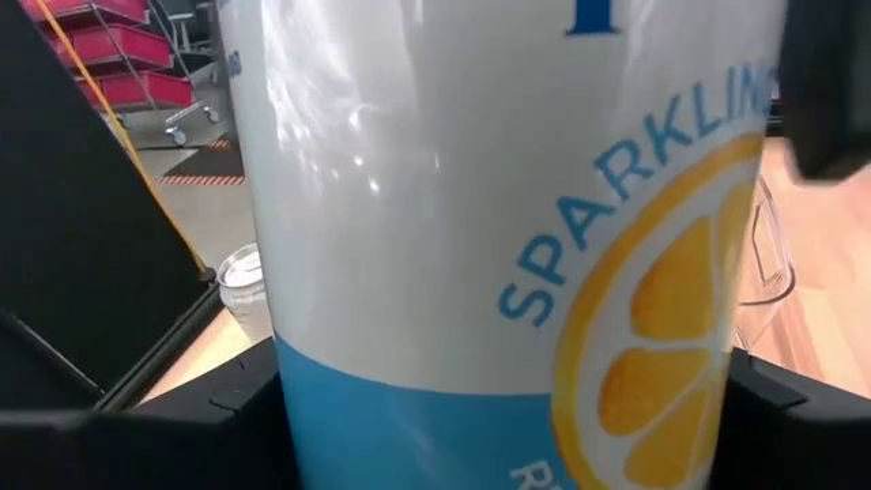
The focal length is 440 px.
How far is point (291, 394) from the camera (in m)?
0.066
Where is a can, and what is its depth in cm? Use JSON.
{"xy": [504, 144], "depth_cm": 4.7}
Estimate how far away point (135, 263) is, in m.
1.662
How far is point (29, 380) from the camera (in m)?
1.360
